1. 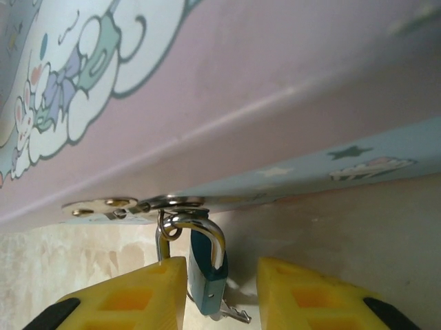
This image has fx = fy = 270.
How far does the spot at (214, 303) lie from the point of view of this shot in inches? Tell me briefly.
Close to 3.9 in.

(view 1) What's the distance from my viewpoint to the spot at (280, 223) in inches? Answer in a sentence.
The depth is 4.0 in.

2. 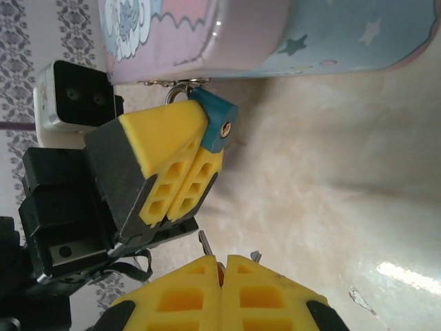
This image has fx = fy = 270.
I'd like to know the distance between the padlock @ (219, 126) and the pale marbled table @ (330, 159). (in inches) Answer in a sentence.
They're about 2.1 in apart.

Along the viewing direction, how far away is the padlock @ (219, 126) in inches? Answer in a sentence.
The padlock @ (219, 126) sits about 4.9 in away.

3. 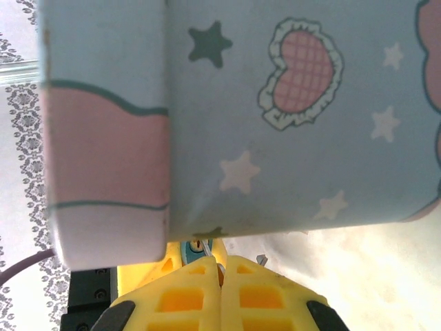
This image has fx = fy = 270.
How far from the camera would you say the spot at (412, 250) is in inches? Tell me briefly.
Somewhere near 3.8 in.

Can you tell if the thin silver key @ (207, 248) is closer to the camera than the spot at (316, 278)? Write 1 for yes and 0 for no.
1

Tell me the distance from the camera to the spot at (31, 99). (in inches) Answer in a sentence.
I'd say 27.0 in.

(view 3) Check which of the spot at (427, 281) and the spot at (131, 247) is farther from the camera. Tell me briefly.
The spot at (427, 281), I'd say.

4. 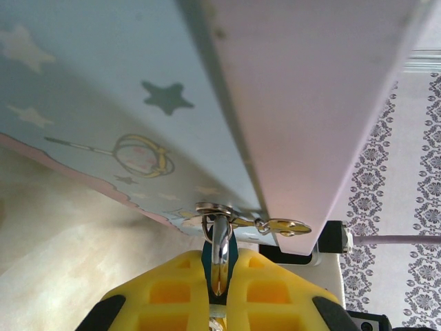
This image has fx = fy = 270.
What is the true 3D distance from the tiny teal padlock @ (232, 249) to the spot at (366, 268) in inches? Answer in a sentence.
I'd say 25.2 in.

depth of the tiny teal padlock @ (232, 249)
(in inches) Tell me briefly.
Looks like 3.5 in.

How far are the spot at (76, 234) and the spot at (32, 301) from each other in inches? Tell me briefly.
Best guess: 1.0 in.

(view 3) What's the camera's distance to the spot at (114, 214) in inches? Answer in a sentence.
That's 2.0 in.

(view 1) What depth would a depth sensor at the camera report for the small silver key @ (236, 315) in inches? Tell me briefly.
Maybe 4.2 in.

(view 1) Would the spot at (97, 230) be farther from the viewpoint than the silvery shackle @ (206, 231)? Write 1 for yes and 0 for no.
1

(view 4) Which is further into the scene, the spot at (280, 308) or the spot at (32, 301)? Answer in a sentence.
The spot at (32, 301), it's more distant.

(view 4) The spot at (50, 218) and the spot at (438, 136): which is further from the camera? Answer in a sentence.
The spot at (438, 136) is further.

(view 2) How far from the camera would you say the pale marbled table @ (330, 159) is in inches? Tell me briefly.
Somewhere near 4.7 in.

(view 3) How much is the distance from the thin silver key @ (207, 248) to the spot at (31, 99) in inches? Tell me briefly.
Roughly 30.5 in.

